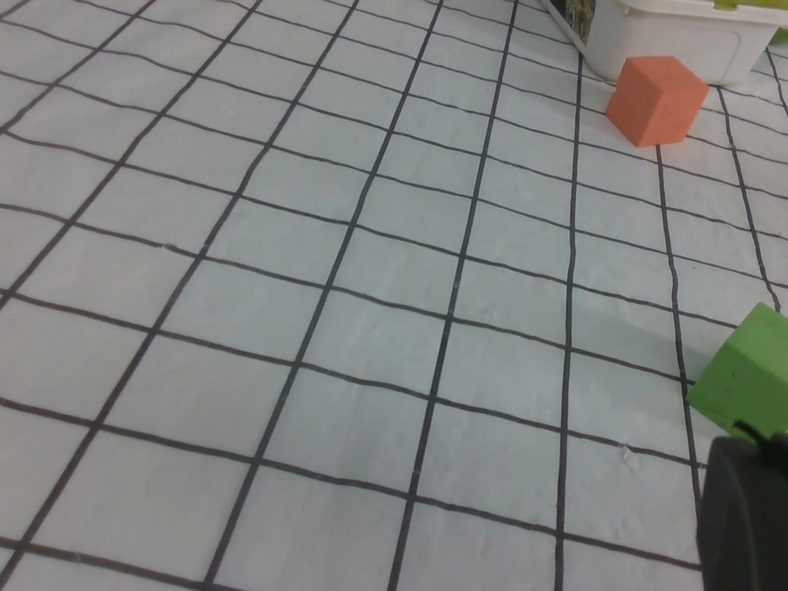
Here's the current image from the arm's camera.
[request] With respect to the camera, is the white box at pixel (670, 38) moved farther or closer when it's brought to the green cube at pixel (762, 382)?
[reply] closer
[request] I need to know whether the orange cube at pixel (656, 101) is narrow enough for fingers that open to 80mm. Is it? (Y/N)
[reply] Y
[request] To be at the green cube at pixel (762, 382), must the orange cube at pixel (656, 101) go farther from the camera or closer to it?
[reply] closer
[request] In this photo, would you say the orange cube at pixel (656, 101) is down or up from the green cube at pixel (762, 382)?
[reply] up
[request] left or right: which way should the green cube at pixel (762, 382) move to be centred horizontally in the shot?
[reply] left
[request] Direction in the image for moving the green cube at pixel (762, 382) to the white box at pixel (670, 38)? Answer up or down.
[reply] up
